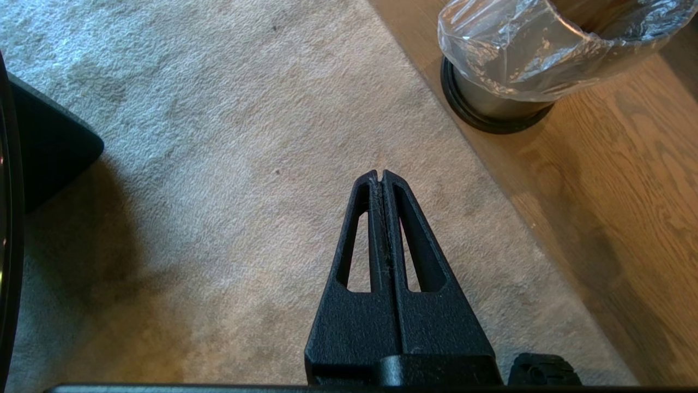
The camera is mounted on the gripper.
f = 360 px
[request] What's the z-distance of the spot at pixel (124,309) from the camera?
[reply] The spot at pixel (124,309) sits about 64.7 cm away.
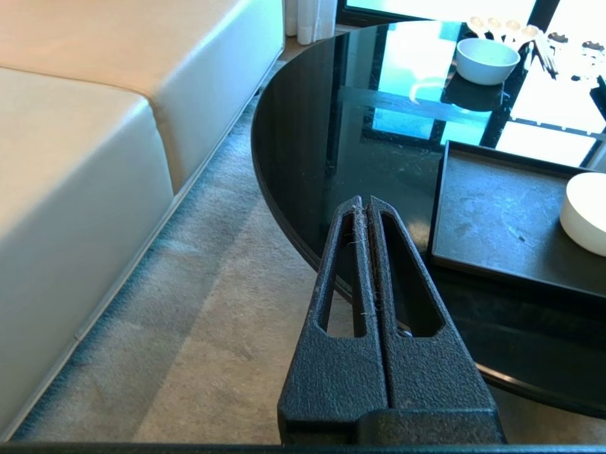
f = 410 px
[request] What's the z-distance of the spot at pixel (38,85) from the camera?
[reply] The spot at pixel (38,85) sits about 78.3 cm away.
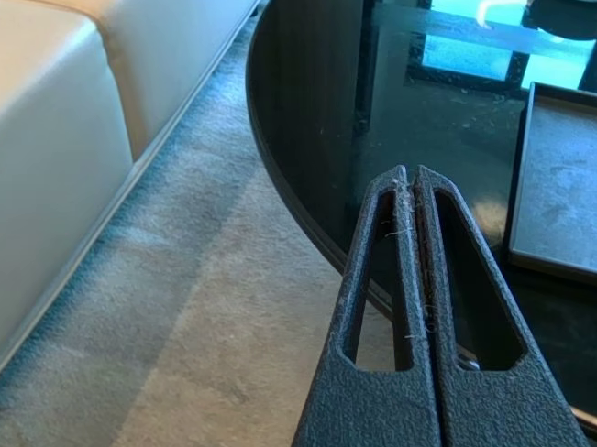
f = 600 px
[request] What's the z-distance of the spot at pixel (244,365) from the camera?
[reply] The spot at pixel (244,365) sits about 90.1 cm away.
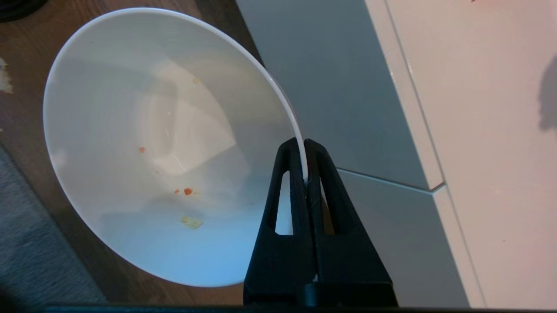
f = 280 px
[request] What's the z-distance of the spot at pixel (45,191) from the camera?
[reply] The spot at pixel (45,191) sits about 52.2 cm away.
